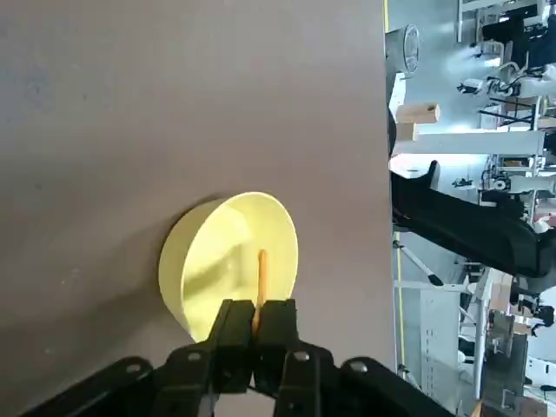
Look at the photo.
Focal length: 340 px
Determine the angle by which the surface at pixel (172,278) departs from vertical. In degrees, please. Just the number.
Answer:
14
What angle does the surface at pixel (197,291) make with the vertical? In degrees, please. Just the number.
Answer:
77
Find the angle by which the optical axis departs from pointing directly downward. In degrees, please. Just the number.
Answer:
51
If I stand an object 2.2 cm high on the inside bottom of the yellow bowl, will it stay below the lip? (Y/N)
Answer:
Y.
